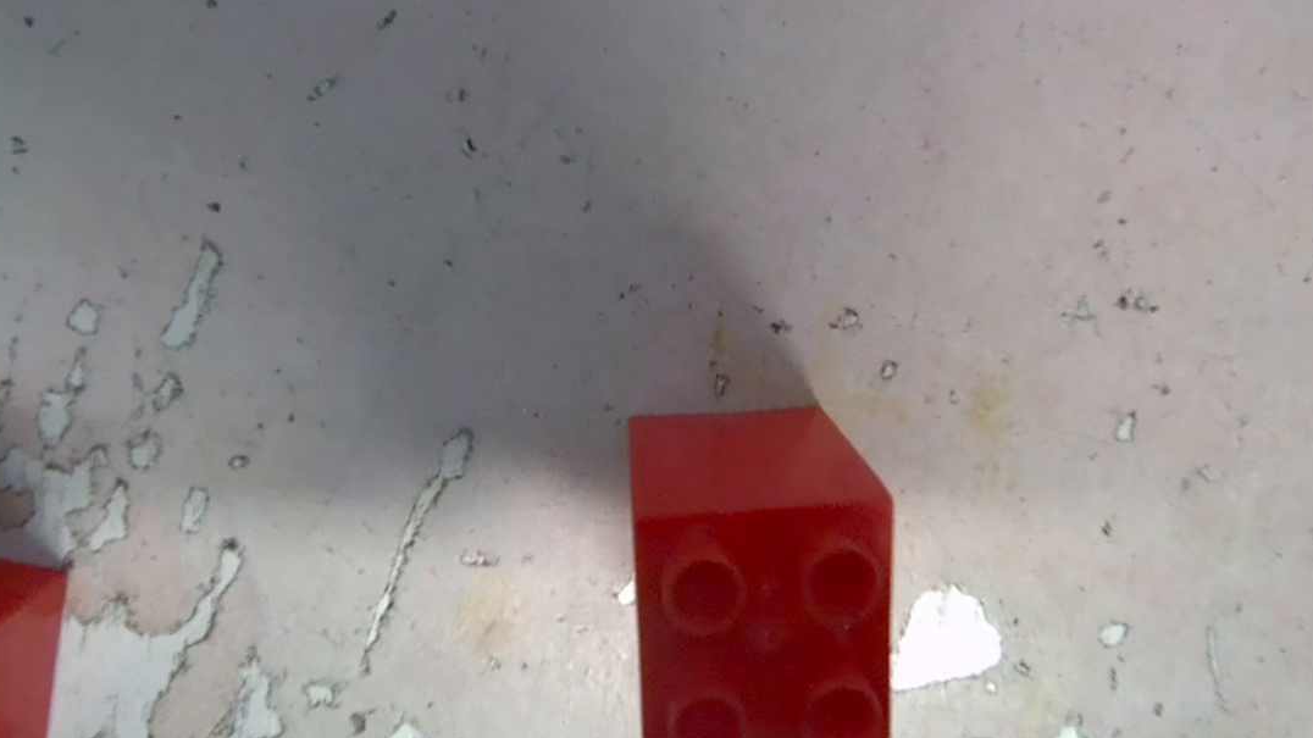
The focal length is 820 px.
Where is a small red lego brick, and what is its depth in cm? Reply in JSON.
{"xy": [754, 494], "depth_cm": 10.1}
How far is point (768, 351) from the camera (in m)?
0.131
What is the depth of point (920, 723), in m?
0.143
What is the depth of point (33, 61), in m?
0.116
